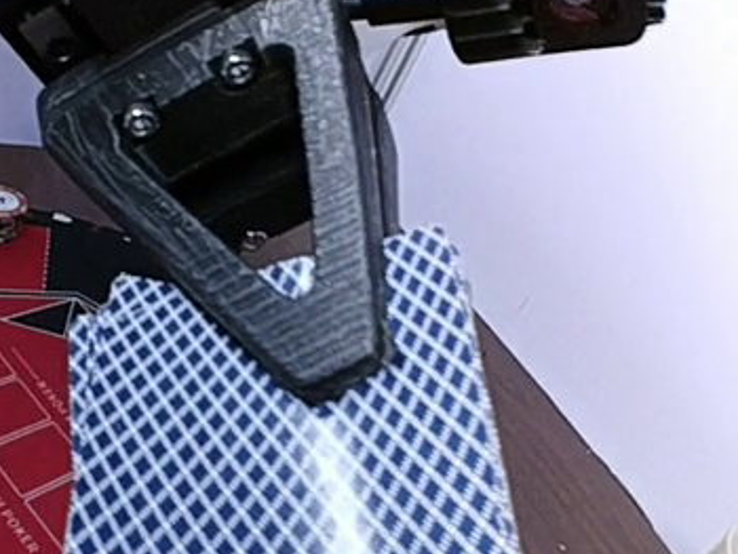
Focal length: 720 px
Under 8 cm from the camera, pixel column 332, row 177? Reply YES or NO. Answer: NO
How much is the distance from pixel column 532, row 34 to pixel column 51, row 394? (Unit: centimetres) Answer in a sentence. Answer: As the crow flies, pixel column 532, row 34 to pixel column 51, row 394 is 33.0 cm.
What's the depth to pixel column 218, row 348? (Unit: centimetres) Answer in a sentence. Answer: The range from the camera to pixel column 218, row 348 is 11.2 cm.
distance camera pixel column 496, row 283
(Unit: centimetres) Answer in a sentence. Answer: Measured from the camera, pixel column 496, row 283 is 73.7 cm away.
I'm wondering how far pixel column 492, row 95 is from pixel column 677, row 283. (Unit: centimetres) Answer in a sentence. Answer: In the real scene, pixel column 677, row 283 and pixel column 492, row 95 are separated by 28.5 cm, point to point.
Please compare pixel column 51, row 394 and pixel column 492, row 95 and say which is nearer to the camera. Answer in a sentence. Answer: Of pixel column 51, row 394 and pixel column 492, row 95, the shallower in depth is pixel column 51, row 394.
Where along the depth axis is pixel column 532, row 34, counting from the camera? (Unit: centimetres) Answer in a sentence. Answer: From the viewpoint of this photo, pixel column 532, row 34 is 16.2 cm away.
